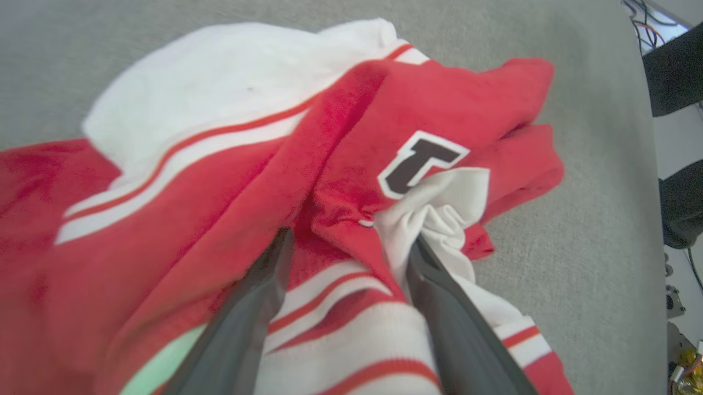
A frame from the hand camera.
[INFO] line length the spot at (56, 91) to the spot at (603, 191) (cm): 34
[INFO] direct distance the spot at (603, 89)–the spot at (66, 74) (cm): 38
[INFO] closer to camera (the spot at (51, 129) vs the spot at (421, 37)): spot at (51, 129)
[INFO] farthest of the spot at (603, 191) and the spot at (56, 91): spot at (603, 191)
[INFO] measured depth of the spot at (66, 74) (cm): 15
[INFO] more remote of the spot at (603, 89) and the spot at (143, 27): spot at (603, 89)
